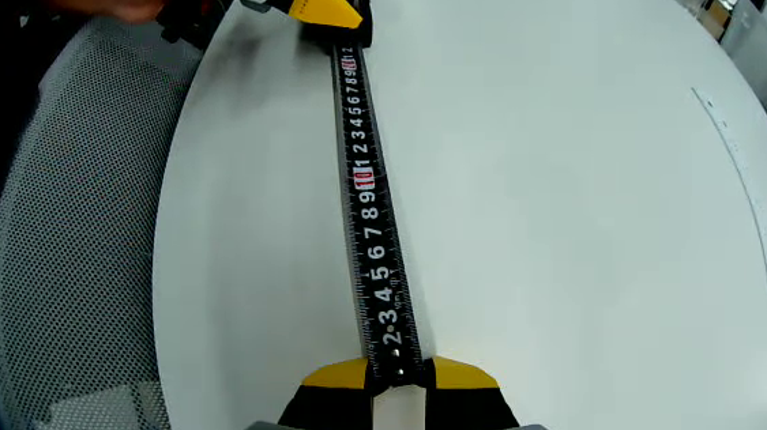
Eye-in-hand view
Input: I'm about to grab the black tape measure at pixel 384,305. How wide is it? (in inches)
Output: 0.8
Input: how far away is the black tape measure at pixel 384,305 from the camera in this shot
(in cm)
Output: 11.3
